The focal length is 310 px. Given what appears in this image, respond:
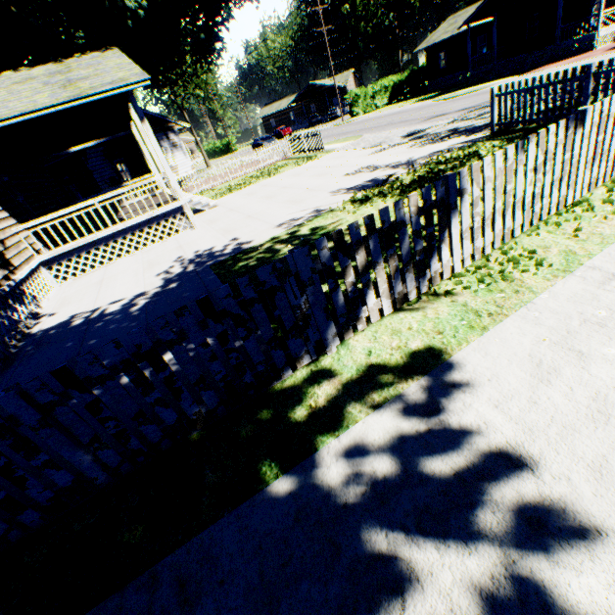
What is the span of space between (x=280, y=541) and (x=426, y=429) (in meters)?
1.34

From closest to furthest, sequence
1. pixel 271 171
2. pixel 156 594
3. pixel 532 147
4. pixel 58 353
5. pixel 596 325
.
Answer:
pixel 156 594
pixel 596 325
pixel 532 147
pixel 58 353
pixel 271 171

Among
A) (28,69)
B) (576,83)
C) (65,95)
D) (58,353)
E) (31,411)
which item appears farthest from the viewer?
(576,83)

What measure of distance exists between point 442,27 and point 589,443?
50745 mm

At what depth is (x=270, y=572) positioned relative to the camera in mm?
2000

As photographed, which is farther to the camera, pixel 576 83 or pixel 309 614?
pixel 576 83

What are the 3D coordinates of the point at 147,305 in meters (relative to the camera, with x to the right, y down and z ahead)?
(-3.40, -0.06, 6.68)

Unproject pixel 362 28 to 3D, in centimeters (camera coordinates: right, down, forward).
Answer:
(880, -4434, 5004)

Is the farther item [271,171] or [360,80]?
[360,80]

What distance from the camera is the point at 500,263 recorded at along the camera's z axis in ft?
13.1

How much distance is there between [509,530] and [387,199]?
7241mm

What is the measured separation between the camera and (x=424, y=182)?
316 inches

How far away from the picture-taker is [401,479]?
2229mm

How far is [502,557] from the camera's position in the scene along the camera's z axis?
1727 mm

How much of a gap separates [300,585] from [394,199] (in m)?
7.51

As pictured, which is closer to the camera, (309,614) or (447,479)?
(309,614)

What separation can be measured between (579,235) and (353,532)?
4508 millimetres

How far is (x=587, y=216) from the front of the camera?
14.4 feet

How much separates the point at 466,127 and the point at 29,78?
15.7 metres

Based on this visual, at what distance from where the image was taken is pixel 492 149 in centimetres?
853

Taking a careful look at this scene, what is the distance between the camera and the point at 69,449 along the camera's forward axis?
2.63 metres

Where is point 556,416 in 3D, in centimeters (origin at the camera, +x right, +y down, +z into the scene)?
(181, 79, 226)

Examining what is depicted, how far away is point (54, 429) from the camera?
2.52 m
